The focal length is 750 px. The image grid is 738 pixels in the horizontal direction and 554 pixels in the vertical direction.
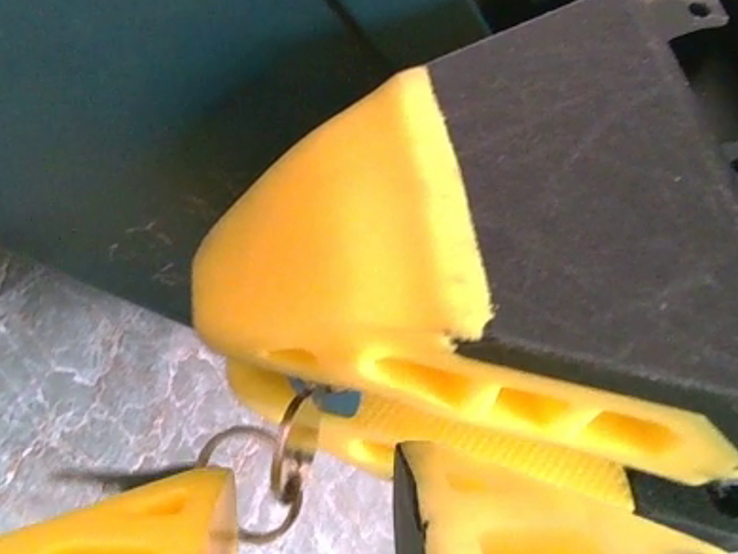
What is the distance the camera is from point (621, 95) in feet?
0.294

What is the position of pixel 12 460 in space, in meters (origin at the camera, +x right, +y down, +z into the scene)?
(-0.074, 0.038, 0.151)

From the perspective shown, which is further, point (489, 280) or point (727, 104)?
point (727, 104)

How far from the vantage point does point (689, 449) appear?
0.082m

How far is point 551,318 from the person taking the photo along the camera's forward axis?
77 mm

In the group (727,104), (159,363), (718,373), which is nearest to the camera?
(718,373)

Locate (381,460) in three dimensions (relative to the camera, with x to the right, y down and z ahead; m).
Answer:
(0.002, 0.028, 0.116)

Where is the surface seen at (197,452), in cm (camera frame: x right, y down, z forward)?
(-4.7, 4.8, 20.6)

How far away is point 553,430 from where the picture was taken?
0.279 feet

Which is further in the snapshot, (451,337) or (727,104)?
(727,104)

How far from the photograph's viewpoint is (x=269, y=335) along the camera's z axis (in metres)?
0.089

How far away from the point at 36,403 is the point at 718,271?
13.8 cm

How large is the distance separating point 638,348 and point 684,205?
0.019 meters

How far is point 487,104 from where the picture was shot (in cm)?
8.9

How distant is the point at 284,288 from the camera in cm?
9.0

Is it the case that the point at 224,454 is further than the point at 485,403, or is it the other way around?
the point at 224,454

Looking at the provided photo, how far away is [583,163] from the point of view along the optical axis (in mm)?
86

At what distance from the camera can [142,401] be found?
19.1 centimetres

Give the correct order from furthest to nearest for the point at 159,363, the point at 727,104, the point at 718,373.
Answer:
1. the point at 159,363
2. the point at 727,104
3. the point at 718,373

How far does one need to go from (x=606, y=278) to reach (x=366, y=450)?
50 millimetres

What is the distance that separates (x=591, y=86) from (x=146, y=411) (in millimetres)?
144
